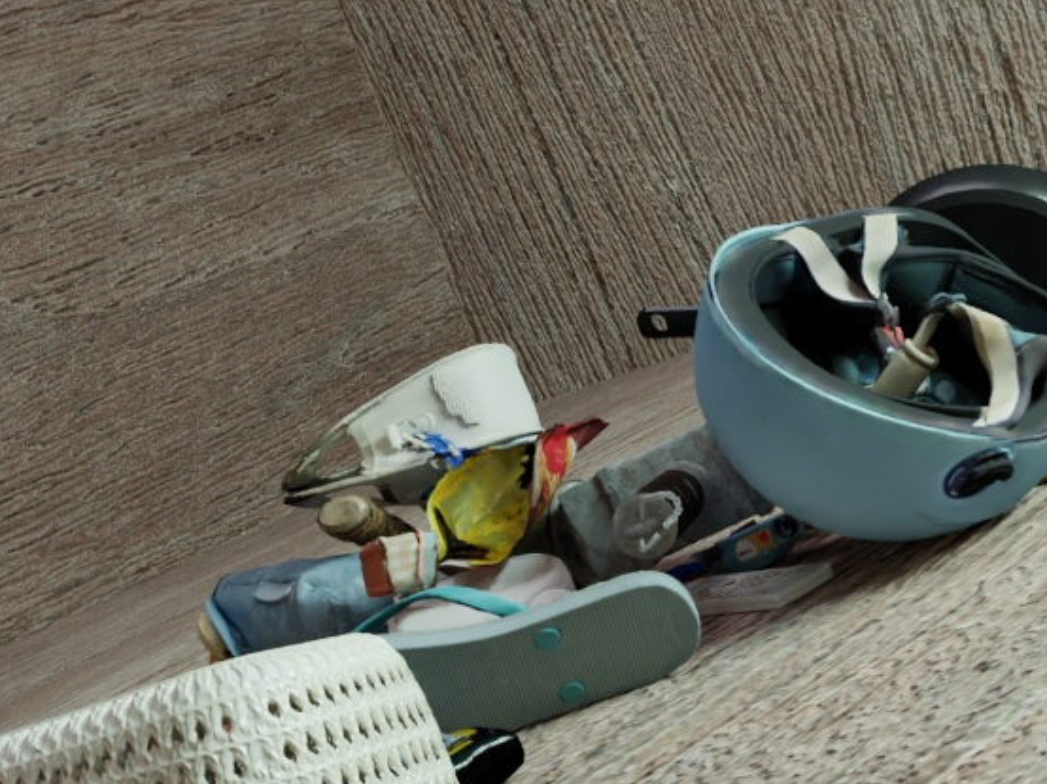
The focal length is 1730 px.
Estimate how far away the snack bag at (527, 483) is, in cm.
120.6
